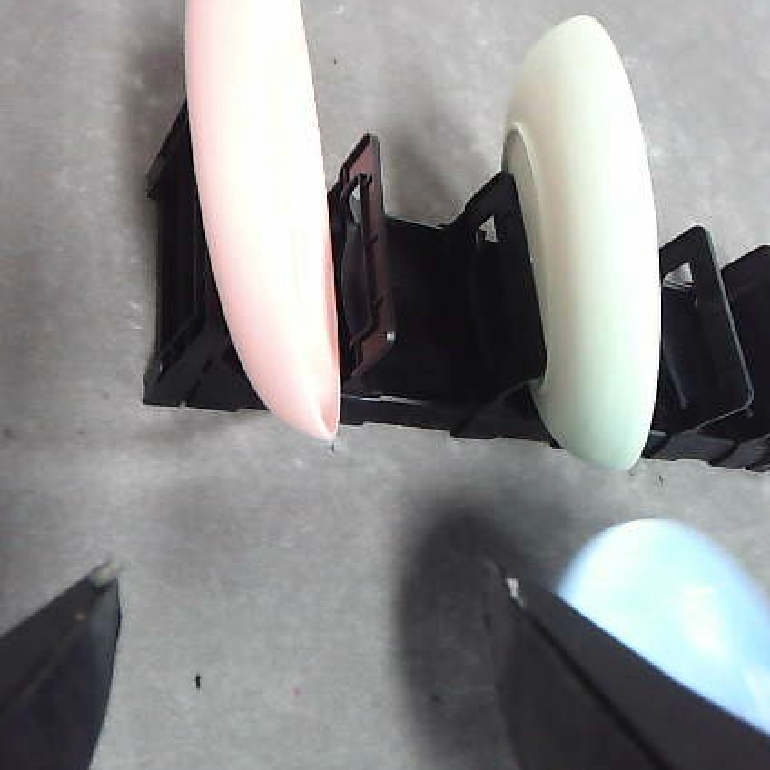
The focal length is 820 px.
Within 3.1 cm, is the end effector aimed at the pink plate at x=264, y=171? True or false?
false
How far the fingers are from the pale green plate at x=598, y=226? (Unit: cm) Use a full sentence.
The straight-line distance between the gripper tips and the pale green plate at x=598, y=226 is 22.2 cm.
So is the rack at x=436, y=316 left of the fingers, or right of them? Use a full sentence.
To reach the rack at x=436, y=316, the hand has to go right.
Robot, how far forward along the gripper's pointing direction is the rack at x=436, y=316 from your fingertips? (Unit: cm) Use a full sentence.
The fingertips would come level with the rack at x=436, y=316 after a forward move of 32.4 cm.
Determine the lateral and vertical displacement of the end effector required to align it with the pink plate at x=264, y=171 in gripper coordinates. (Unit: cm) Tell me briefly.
The gripper should go 1.2 cm left and 4.7 cm up.
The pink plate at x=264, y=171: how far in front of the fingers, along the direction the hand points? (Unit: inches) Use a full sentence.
The pink plate at x=264, y=171 lies ahead of the gripper tips, along the gripper axis, by 5.2 in.
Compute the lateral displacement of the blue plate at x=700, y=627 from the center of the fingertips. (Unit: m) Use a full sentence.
The TCP must translate sideways to align with the blue plate at x=700, y=627, by 0.168 m right.
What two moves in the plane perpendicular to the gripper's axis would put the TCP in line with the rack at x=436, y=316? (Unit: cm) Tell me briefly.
Move the gripper 7.0 cm right and 4.8 cm down.
